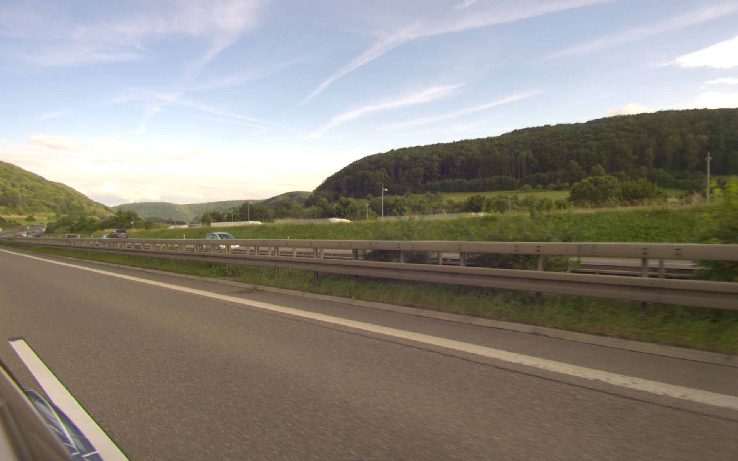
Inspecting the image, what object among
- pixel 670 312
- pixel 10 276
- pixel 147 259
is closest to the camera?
pixel 670 312

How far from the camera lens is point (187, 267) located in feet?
46.5

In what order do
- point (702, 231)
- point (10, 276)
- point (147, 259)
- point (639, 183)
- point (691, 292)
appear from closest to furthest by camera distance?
point (691, 292)
point (702, 231)
point (10, 276)
point (147, 259)
point (639, 183)

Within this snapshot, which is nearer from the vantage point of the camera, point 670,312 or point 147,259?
point 670,312

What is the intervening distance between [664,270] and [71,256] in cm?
2952

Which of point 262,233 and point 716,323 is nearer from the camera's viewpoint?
point 716,323

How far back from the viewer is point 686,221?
843 inches

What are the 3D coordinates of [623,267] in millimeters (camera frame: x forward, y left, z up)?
(6796, -4608, -664)

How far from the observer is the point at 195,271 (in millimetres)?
13454

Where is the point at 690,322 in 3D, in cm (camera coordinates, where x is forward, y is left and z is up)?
(470, -401, -112)

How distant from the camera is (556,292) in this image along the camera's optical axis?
5513 millimetres

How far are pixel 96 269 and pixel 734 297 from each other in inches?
816

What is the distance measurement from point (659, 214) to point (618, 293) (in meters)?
22.8

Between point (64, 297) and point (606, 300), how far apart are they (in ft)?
36.8

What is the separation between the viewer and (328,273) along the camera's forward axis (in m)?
8.64

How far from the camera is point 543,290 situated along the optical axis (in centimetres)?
562

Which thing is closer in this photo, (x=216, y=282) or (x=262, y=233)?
(x=216, y=282)

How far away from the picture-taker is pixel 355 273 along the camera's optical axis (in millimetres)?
8071

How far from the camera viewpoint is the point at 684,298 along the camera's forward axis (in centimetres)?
459

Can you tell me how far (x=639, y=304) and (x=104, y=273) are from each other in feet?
56.3

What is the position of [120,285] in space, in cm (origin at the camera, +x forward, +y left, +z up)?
(1145, 723, -163)

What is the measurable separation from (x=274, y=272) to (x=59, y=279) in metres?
8.55

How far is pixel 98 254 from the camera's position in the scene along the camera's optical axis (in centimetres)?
2233
